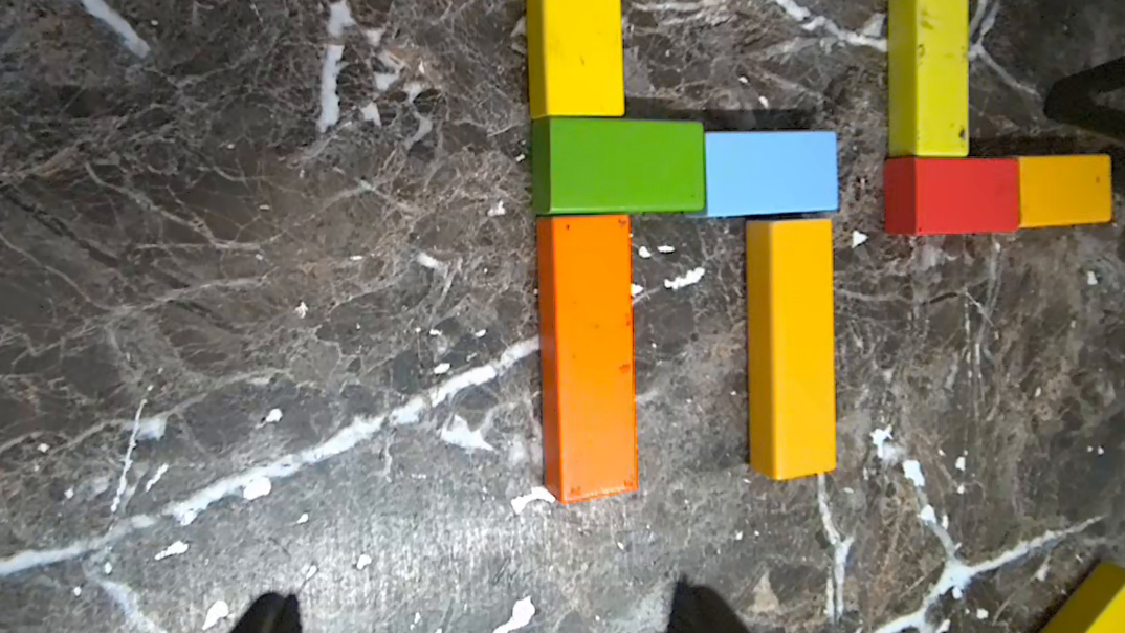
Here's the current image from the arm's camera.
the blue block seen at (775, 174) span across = 3 cm.
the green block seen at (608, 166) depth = 24 cm.
